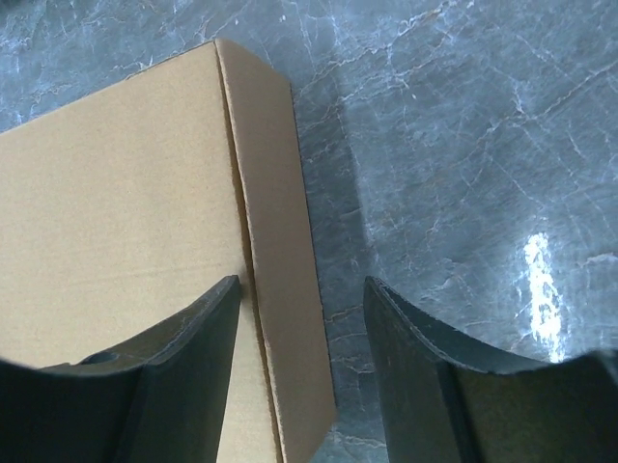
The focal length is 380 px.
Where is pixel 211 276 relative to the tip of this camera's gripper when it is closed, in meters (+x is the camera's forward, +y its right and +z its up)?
(0.004, -0.037, 0.003)

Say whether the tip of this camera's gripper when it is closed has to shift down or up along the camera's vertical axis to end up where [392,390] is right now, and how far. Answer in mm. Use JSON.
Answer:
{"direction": "down", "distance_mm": 23}

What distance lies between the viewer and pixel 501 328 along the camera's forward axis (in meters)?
0.166

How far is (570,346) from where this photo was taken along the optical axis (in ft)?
0.511

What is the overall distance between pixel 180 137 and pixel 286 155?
5.2 cm

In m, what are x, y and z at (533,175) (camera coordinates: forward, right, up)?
(0.158, 0.095, 0.024)

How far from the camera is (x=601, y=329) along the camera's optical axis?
15.1 cm

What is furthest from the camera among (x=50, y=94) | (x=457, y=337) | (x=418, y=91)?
(x=50, y=94)

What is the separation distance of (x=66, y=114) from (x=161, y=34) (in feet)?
0.294

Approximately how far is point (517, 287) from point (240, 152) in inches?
5.14

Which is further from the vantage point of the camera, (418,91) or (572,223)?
(418,91)

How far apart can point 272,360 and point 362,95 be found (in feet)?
0.429

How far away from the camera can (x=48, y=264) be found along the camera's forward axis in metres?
0.195

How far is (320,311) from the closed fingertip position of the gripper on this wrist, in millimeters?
55

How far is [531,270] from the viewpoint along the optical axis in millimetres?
160

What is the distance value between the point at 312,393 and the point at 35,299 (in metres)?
0.158

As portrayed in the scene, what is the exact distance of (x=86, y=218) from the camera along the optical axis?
18.2cm

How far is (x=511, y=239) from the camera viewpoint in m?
0.163

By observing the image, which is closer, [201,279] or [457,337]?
[457,337]

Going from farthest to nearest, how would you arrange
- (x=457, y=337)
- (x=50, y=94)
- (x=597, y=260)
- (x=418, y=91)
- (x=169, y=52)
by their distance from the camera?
1. (x=50, y=94)
2. (x=169, y=52)
3. (x=418, y=91)
4. (x=597, y=260)
5. (x=457, y=337)

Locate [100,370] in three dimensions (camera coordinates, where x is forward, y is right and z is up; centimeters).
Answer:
(6.1, -3.4, -2.3)

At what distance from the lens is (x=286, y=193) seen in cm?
18.1

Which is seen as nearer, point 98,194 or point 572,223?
point 572,223

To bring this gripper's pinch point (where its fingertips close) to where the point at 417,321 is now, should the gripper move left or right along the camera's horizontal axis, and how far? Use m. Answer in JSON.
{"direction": "right", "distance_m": 0.030}

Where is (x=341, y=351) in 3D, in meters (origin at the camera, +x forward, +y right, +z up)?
(0.199, 0.018, -0.063)

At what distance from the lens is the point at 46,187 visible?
194 millimetres

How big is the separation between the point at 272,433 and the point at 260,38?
197mm
